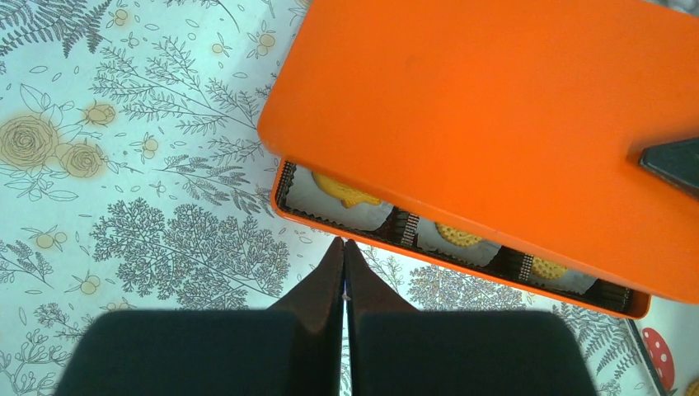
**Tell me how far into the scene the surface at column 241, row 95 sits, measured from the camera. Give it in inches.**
11.8 in.

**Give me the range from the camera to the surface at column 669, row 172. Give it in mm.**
231 mm.

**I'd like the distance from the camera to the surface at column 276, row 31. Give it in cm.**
30.7 cm.

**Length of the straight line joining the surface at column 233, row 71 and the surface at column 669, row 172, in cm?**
33.0 cm.

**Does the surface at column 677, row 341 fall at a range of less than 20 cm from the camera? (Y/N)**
N.

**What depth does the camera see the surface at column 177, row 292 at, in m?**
0.282 m.

